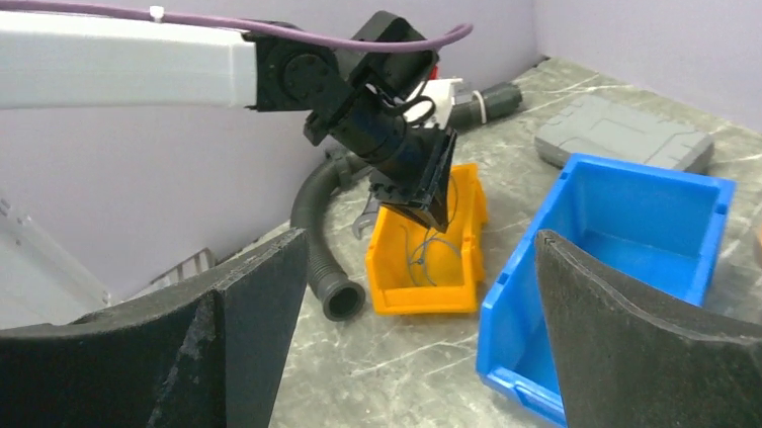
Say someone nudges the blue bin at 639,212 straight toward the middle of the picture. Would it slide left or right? left
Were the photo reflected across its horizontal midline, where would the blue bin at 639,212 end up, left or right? right
